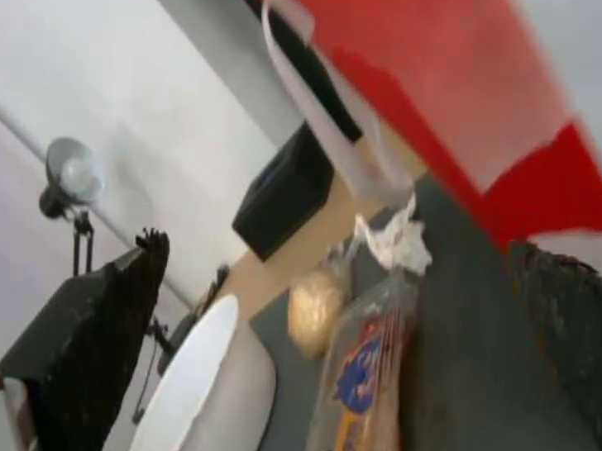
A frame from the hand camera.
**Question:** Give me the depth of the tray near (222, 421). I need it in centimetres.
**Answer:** ~43.7 centimetres.

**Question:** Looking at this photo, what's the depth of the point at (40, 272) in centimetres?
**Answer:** ~112.5 centimetres.

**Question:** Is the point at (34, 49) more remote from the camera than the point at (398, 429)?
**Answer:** Yes.

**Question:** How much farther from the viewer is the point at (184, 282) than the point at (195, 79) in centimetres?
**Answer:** ~33.5 centimetres.

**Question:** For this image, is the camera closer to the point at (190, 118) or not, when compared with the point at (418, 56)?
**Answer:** No.

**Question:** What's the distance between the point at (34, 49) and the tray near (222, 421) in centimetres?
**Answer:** ~86.3 centimetres.

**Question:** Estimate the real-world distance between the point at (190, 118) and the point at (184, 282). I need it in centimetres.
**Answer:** ~43.0 centimetres.

